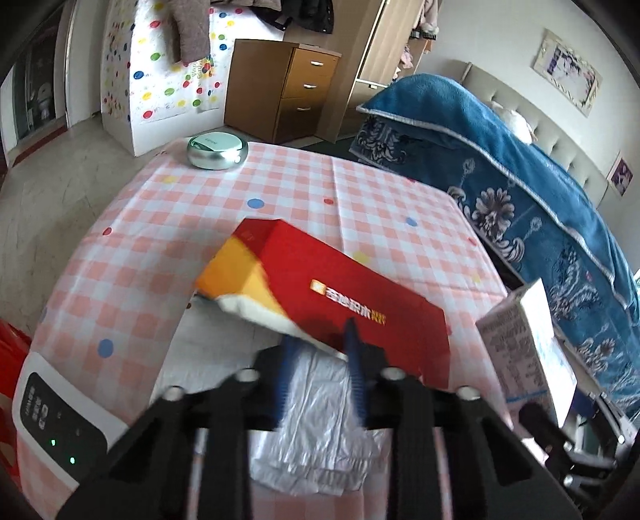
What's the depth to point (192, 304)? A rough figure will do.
About 13 cm from the camera.
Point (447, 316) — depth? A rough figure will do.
Around 18 cm.
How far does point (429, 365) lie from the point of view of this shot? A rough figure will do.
Point (429, 365) sits about 13 cm away.
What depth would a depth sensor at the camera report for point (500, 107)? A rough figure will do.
The depth is 119 cm.
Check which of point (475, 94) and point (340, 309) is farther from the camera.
Farther: point (475, 94)
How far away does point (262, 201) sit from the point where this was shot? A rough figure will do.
That's 21 cm.
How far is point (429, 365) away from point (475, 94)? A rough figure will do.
Roughly 236 cm in a straight line.
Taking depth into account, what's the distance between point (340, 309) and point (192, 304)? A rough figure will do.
They're about 8 cm apart.
